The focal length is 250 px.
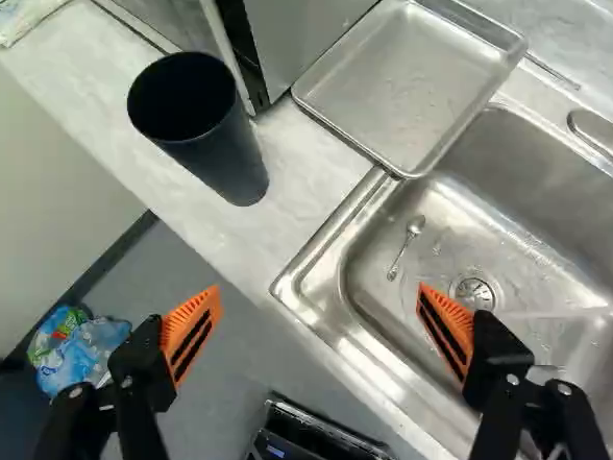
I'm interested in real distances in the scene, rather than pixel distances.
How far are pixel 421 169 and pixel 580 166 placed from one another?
0.885ft

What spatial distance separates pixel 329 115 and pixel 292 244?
0.207 meters

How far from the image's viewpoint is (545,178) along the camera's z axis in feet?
1.320

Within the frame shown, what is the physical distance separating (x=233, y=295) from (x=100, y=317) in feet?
2.020

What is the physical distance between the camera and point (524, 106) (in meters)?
0.369

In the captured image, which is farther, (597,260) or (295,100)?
(597,260)

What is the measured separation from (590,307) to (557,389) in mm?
600

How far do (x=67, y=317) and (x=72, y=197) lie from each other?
535 mm

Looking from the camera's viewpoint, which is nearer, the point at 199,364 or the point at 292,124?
the point at 292,124

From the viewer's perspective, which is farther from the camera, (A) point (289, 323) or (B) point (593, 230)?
(B) point (593, 230)

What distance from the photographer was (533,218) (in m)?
0.465

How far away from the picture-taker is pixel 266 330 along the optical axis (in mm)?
1071

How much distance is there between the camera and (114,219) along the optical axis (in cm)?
109.4

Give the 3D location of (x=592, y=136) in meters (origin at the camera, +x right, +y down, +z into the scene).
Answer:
(0.434, -0.143, 0.345)

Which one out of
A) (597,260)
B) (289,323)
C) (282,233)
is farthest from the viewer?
(597,260)

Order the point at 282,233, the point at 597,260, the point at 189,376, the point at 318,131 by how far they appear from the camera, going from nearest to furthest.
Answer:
the point at 282,233 → the point at 318,131 → the point at 597,260 → the point at 189,376

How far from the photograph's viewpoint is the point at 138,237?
1.239 m

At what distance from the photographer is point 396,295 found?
0.508 meters

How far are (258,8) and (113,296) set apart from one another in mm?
1373

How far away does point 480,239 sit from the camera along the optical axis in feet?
1.687

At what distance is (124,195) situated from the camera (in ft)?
3.459

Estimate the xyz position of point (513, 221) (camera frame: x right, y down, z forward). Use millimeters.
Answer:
(431, -17, 493)

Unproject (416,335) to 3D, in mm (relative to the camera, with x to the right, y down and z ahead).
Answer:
(222, 213, 486)
